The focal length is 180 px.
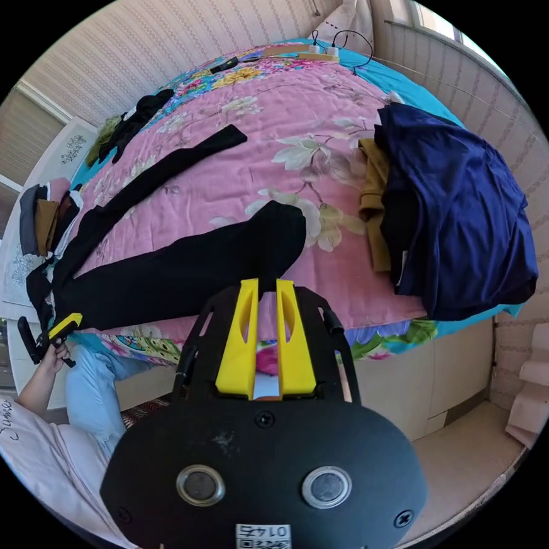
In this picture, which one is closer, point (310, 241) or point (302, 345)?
point (302, 345)

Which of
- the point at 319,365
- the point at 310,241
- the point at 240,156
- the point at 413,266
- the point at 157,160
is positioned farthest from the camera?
the point at 157,160

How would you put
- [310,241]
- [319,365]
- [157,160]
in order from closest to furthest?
1. [319,365]
2. [310,241]
3. [157,160]

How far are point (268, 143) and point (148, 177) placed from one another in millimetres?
280

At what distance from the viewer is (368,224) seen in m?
0.19

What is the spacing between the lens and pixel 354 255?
19.9 centimetres

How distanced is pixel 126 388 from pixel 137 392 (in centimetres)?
16.3

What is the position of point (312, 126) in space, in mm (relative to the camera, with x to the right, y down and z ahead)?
(78, -291, 273)

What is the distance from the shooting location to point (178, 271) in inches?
9.61

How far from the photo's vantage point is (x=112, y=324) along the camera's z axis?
268 mm

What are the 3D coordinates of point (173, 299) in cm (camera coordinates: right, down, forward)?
(-15.6, 3.7, 24.3)

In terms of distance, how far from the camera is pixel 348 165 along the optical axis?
0.764 ft

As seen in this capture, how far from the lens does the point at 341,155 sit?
0.773 ft

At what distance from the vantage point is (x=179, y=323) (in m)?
0.25

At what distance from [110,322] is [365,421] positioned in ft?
1.46

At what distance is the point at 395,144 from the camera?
13.5cm

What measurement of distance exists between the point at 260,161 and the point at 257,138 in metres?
0.08

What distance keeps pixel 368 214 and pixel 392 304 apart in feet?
0.37

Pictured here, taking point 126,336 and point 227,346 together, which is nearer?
point 227,346

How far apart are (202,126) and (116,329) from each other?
559 mm

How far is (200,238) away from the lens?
251 mm

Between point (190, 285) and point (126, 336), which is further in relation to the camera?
point (126, 336)

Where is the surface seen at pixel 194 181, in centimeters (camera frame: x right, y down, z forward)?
(-15.4, -18.3, 29.6)
